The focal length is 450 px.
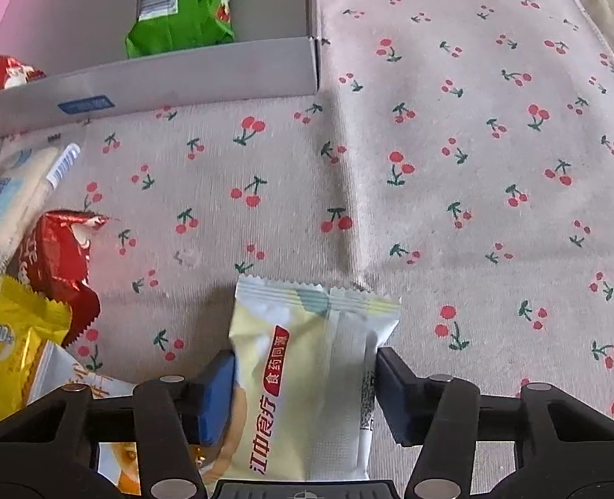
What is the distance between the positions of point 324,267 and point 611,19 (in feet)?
0.920

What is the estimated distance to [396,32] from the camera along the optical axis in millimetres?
236

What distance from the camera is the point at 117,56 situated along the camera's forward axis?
9.28 inches

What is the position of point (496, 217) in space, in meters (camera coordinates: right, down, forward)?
(0.084, -0.014, 0.188)

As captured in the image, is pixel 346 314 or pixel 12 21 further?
pixel 12 21

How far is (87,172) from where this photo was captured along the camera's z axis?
213 mm

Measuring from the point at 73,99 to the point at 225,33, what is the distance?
88 millimetres

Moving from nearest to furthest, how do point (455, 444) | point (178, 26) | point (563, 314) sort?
point (455, 444), point (563, 314), point (178, 26)

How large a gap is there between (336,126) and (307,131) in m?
0.014

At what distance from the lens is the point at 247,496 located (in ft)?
0.184

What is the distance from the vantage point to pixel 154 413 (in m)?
0.078

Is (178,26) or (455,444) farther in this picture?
(178,26)

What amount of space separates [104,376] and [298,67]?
6.30 inches

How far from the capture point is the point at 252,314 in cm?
14.4

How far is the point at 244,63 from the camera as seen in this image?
19.3cm

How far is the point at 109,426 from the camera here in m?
0.081

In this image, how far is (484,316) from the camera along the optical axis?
0.563 ft

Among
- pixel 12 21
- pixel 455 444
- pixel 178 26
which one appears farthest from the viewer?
pixel 12 21

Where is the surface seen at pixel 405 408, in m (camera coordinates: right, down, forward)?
(0.022, 0.036, 0.096)

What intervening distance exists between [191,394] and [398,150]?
151mm

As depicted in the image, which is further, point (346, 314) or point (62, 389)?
point (346, 314)

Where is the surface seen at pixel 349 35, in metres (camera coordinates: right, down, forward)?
(0.024, -0.122, 0.236)

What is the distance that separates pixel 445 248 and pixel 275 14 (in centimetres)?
16.3
